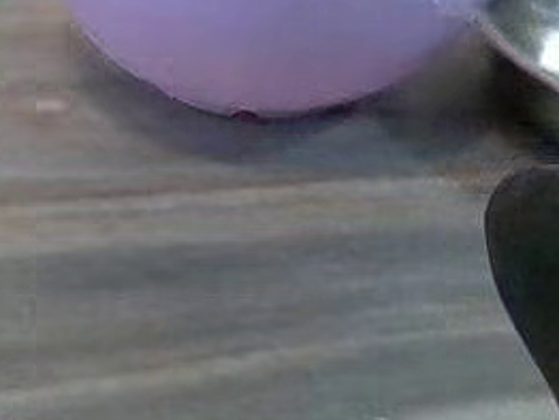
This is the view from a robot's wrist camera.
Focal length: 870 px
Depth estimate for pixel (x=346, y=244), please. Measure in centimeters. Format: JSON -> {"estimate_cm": 21.5}
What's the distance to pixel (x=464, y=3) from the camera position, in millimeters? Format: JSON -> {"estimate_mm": 223}
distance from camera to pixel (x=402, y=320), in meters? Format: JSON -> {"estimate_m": 0.197}
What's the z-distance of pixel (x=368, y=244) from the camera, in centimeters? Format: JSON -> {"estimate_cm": 21.5}
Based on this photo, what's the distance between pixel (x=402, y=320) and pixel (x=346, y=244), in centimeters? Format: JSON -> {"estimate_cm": 2.6}
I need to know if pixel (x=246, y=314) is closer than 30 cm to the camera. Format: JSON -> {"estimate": true}
